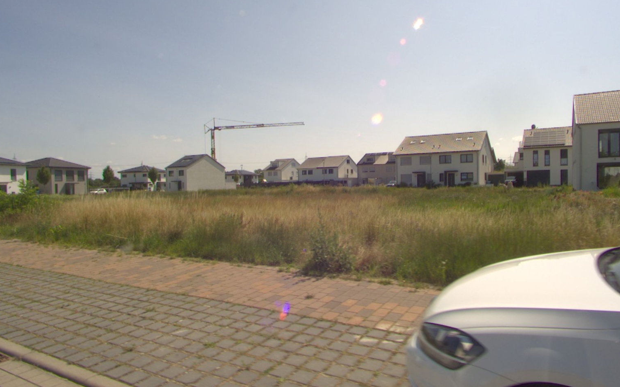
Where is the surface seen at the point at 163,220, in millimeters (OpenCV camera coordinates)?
(-3357, 586, 9366)

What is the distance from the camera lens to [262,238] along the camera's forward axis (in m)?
7.78

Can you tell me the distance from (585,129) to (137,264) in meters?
39.1

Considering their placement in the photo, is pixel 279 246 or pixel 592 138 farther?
pixel 592 138

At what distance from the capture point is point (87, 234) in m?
10.3

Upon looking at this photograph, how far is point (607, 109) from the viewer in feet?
115

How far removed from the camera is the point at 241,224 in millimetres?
9120

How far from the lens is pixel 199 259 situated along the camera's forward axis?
7.57m

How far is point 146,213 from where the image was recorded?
32.8 feet

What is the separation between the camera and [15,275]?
6920 mm

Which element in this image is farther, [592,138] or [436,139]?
[436,139]

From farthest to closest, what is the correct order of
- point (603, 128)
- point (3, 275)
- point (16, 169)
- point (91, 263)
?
point (16, 169) → point (603, 128) → point (91, 263) → point (3, 275)

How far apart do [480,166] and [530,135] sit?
8.78 metres

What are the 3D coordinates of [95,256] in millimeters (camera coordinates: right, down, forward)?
(-4343, 1232, 8354)

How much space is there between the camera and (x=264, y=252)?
7339 millimetres

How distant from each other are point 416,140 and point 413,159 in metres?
6.16

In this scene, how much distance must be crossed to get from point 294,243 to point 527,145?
60.9 meters

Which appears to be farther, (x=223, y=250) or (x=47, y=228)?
(x=47, y=228)

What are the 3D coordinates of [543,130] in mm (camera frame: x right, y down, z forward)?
(37098, -9580, 61898)

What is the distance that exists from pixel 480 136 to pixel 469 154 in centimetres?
555

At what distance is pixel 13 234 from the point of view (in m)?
12.0

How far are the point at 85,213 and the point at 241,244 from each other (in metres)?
5.96

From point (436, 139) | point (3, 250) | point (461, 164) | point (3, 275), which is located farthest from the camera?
point (436, 139)
